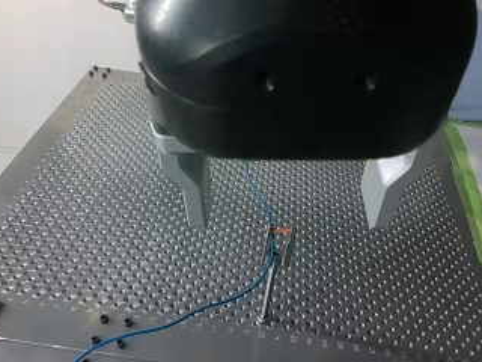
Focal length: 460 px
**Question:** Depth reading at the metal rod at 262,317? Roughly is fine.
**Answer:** approximately 591 mm

